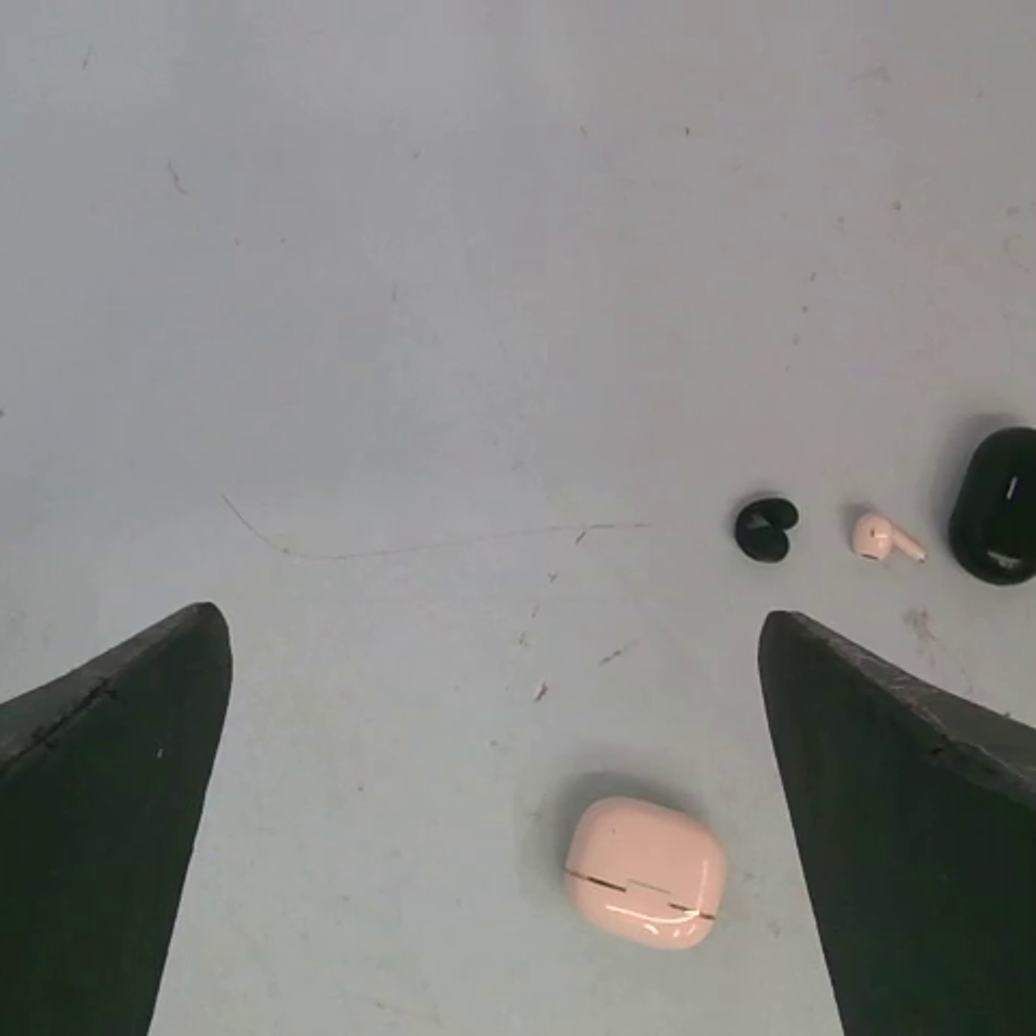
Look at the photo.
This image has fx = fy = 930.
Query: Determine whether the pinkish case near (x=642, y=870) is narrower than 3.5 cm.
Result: no
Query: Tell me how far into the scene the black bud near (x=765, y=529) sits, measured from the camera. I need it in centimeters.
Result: around 36.1 cm
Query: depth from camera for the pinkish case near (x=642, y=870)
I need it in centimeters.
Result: around 30.9 cm
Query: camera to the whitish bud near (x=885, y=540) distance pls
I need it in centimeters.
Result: around 36.5 cm
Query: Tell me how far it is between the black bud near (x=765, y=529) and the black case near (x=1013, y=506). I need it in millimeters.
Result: around 95 mm
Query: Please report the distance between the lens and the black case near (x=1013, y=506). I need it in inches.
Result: around 14.0 in
